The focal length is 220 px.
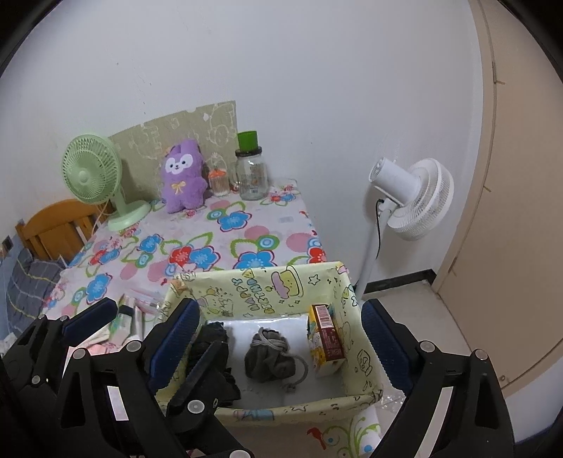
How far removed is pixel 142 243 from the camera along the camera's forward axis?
0.47m

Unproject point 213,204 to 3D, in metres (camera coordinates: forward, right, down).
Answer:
(0.592, -0.188, -0.104)

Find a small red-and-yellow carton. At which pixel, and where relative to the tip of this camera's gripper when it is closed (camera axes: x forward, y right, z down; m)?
(326, 333), offset (0.074, 0.046, 0.056)

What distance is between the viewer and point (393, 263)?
1028mm

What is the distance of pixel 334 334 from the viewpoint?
0.20 meters

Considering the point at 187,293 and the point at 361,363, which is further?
the point at 187,293

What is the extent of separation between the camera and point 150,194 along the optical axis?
2.227 feet

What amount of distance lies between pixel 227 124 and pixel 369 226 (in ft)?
2.20

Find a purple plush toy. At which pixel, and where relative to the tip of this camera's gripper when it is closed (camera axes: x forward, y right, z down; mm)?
[185, 176], offset (421, -266, -219)

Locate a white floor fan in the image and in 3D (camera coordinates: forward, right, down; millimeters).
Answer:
[411,197], at (563, 402, -133)

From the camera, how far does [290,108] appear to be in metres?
0.57

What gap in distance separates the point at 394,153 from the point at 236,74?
0.60 meters

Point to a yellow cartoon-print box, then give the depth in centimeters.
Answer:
(267,285), 24.0 centimeters

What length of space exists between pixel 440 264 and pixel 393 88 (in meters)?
1.02

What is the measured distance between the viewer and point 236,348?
24.5 centimetres

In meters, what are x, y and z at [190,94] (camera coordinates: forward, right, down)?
(0.505, -0.270, -0.445)

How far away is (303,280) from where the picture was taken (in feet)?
0.78

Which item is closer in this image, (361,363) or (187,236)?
(361,363)

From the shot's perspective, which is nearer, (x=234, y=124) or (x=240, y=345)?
(x=240, y=345)

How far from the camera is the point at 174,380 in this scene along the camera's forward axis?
163 mm

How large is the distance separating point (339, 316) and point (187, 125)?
666 mm
